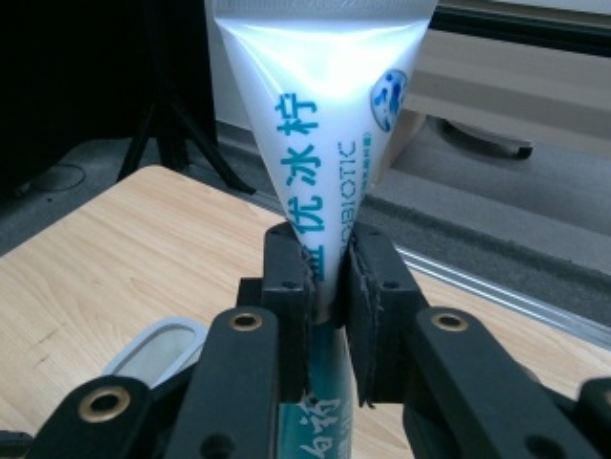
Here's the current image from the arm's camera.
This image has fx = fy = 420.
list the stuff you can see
there's a printed tube, black gripper jaws, a light wooden table, a pale rounded object on it, dark stand legs and a grey floor.

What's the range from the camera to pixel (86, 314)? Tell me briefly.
Pixel (86, 314) sits 0.421 metres from the camera.

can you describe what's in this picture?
a black gripper is pinching a white and teal tube upright over a light wooden table.

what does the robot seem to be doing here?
gripping and holding up a tube

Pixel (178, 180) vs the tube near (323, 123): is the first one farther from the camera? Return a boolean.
True

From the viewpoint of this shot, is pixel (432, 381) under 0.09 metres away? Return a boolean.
True

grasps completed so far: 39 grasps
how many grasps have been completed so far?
39 grasps have been completed so far.

